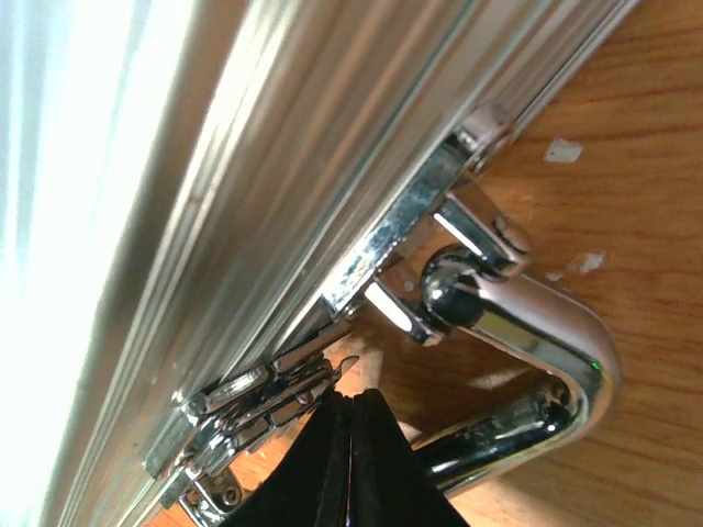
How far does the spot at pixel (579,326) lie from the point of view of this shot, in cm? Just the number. 6.3
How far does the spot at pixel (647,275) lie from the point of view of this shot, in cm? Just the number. 6.3
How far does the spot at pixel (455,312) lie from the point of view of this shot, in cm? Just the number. 6.3
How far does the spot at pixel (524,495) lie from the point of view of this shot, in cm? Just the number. 8.3
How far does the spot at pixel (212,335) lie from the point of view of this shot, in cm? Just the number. 6.9
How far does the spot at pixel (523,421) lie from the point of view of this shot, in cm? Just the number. 7.5
